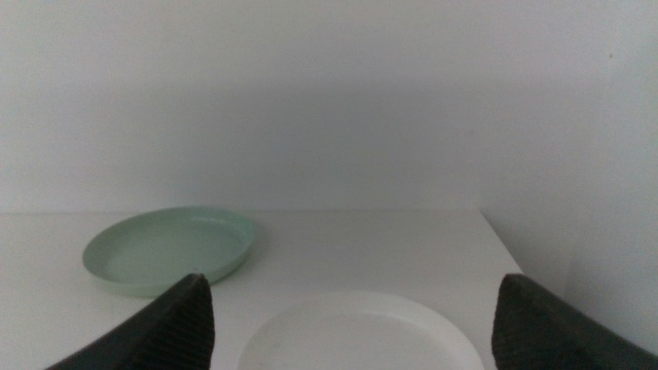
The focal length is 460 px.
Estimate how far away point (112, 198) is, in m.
0.654
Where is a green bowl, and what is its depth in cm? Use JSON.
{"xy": [170, 243], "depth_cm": 57.4}
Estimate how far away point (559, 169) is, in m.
0.641
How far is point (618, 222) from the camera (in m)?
0.570
